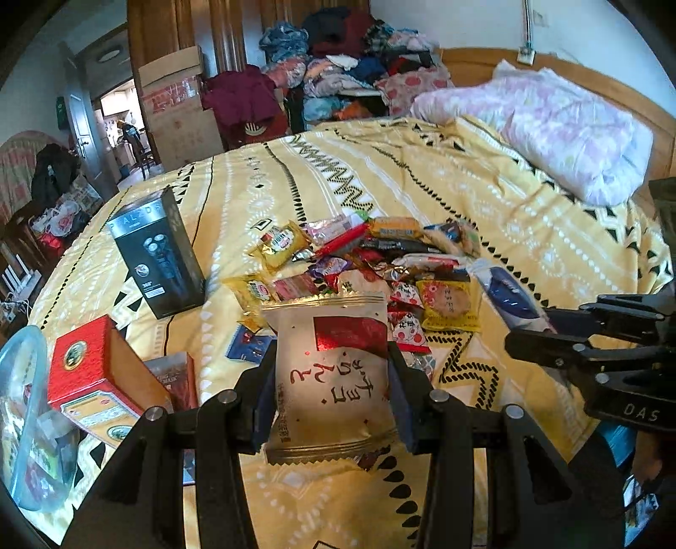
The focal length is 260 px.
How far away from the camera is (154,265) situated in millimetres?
311

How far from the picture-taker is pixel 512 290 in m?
0.12

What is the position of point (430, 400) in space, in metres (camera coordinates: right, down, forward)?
(0.030, 0.038, 0.073)

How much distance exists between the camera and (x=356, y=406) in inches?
3.39

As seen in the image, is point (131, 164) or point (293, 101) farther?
point (131, 164)

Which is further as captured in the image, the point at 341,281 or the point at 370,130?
the point at 370,130

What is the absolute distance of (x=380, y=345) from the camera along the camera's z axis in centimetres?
10.2

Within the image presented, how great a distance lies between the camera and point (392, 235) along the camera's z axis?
0.42m

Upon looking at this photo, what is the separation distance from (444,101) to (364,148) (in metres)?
0.35

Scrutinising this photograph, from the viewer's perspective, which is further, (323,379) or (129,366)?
(129,366)

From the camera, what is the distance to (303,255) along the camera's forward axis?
17.64 inches

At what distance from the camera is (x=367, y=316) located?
10.8 centimetres

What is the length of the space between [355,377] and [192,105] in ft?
5.84

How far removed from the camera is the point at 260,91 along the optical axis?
119.2 centimetres

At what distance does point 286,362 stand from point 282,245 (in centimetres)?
33.9

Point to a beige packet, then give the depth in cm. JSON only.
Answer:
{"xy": [333, 371], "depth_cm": 9.0}

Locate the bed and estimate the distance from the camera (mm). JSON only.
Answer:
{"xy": [464, 178], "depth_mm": 602}

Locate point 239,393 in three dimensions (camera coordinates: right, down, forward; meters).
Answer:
(-0.032, 0.037, 0.075)

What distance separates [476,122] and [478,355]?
2.268 feet
